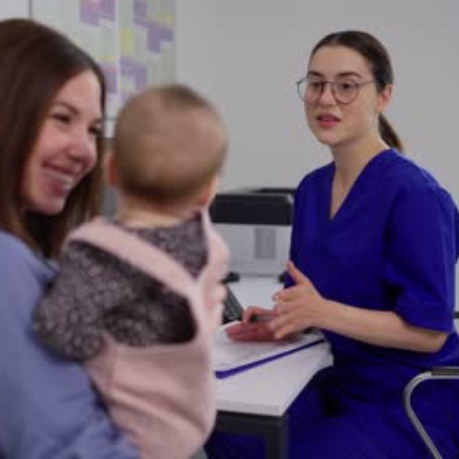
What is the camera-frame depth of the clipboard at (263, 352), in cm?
146.5
